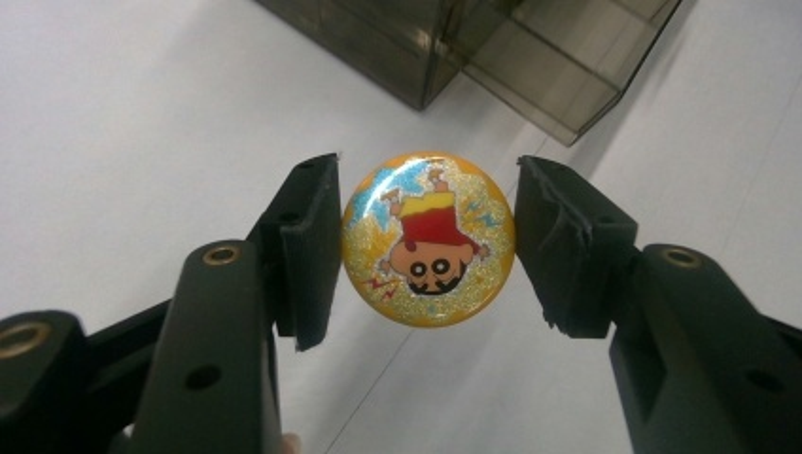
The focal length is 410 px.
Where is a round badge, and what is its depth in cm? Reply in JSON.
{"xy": [426, 220], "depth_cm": 9.2}
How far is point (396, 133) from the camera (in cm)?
19.1
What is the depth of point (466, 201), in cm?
9.3
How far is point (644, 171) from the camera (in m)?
0.193
